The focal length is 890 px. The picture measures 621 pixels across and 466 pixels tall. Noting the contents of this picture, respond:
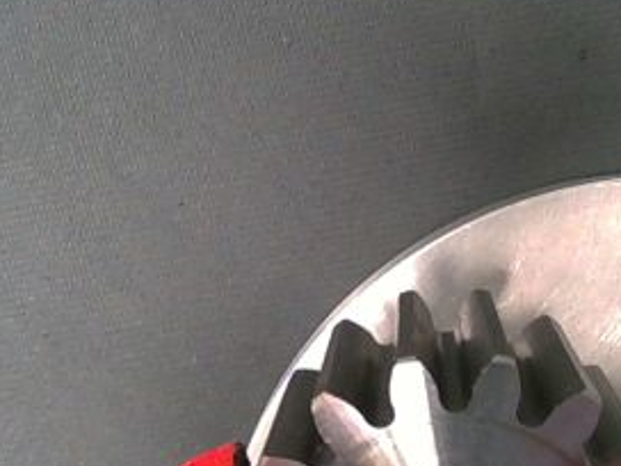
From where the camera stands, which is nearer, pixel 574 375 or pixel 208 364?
pixel 574 375

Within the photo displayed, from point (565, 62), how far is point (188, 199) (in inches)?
2.38

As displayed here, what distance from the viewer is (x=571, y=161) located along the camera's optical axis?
135 mm

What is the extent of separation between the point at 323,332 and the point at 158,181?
3.4 cm

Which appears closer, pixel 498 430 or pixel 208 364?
pixel 498 430

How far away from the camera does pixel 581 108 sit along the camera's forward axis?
0.438ft

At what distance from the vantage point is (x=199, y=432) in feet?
0.465

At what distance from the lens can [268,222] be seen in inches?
5.40

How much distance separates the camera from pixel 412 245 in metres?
0.134

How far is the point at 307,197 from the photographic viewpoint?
0.136m

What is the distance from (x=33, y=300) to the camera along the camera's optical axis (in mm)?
140

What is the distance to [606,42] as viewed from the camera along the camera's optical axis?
13.2cm

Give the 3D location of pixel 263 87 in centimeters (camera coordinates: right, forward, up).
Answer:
(-0.7, 13.5, 2.2)

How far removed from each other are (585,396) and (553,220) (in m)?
0.050

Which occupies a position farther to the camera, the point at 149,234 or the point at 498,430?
the point at 149,234

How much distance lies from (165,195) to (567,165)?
0.062 m

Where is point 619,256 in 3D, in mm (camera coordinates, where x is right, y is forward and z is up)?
(45, 126, -3)

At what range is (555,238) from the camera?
12.7 cm

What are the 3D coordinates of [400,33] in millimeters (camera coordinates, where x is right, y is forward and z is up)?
(14, 133, 30)
